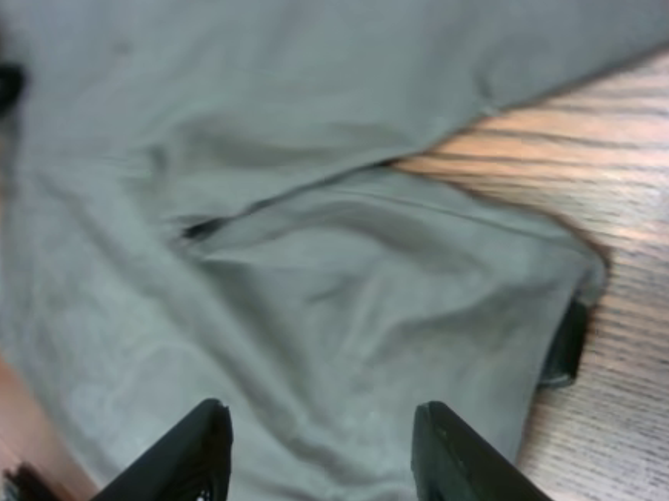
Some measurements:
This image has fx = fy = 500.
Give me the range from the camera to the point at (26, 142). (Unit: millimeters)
435 mm
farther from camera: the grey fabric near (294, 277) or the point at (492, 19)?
the grey fabric near (294, 277)
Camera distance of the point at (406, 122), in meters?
0.20 m
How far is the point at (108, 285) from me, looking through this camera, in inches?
14 in
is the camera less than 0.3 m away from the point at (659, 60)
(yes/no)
yes
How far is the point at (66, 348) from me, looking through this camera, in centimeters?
42 cm
